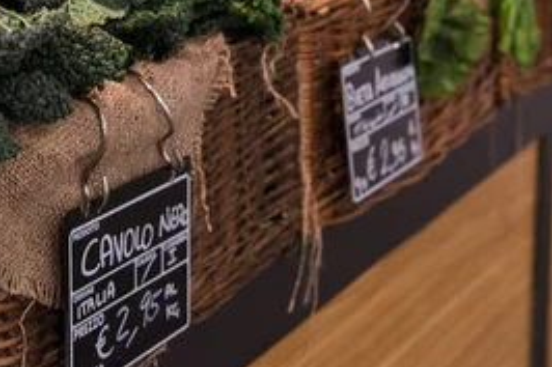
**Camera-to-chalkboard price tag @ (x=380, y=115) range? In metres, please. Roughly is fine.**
1.7 metres

